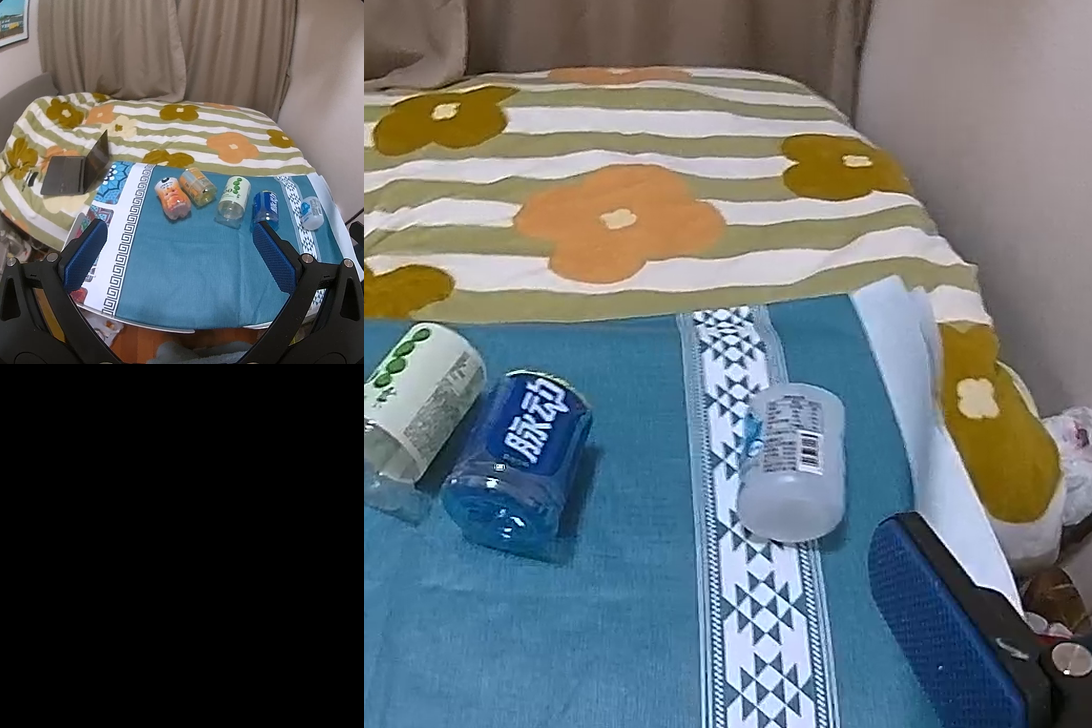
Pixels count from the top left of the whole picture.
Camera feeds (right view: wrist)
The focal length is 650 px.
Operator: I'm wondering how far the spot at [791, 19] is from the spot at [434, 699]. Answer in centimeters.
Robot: 153 cm
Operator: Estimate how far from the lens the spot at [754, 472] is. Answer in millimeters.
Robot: 343 mm
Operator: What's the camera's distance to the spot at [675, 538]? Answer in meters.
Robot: 0.36 m
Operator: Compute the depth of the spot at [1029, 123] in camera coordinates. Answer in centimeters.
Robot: 88 cm
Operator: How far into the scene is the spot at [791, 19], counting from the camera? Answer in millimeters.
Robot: 1397 mm
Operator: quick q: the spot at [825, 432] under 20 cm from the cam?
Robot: no
